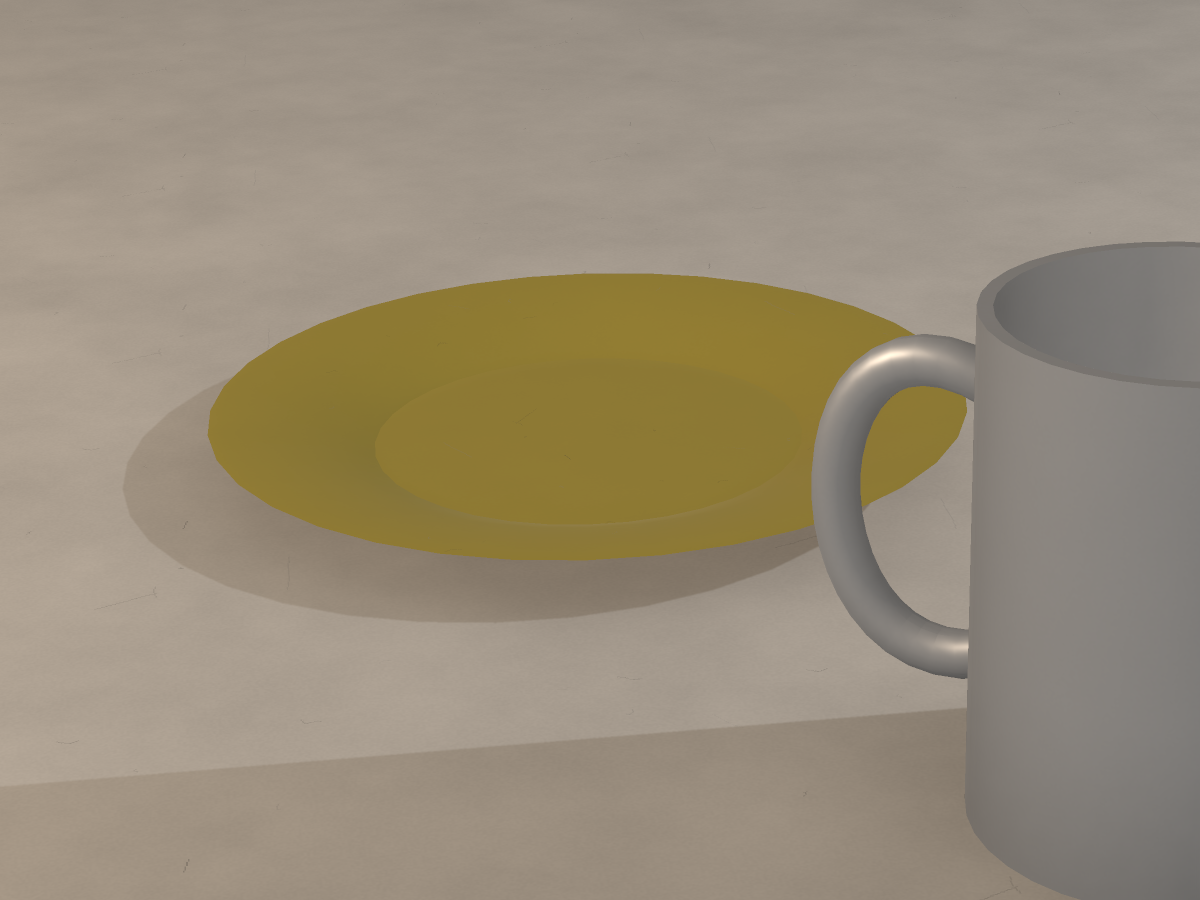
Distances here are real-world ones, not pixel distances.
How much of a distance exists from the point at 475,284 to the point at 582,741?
0.248 m

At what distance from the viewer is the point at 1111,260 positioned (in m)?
0.519

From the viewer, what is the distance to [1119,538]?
467mm

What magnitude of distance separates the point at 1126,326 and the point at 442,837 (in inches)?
6.55

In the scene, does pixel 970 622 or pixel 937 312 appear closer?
pixel 970 622

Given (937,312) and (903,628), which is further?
(937,312)

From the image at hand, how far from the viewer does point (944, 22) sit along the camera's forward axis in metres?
1.099

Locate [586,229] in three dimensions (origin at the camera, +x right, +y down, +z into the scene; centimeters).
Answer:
(-0.4, -7.1, 86.8)

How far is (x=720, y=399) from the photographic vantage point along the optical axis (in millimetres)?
720

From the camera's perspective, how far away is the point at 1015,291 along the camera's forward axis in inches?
19.96

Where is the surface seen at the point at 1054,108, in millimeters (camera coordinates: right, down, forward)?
(165, -124, 979)

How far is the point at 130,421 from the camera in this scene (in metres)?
0.730

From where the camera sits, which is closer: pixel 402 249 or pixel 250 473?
pixel 250 473

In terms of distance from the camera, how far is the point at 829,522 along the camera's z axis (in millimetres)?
535

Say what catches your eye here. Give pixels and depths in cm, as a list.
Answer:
- plate (567, 416): 71.2 cm

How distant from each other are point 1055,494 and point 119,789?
0.202m

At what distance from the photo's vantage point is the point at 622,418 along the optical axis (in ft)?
2.328

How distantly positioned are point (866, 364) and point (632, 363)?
0.230 metres
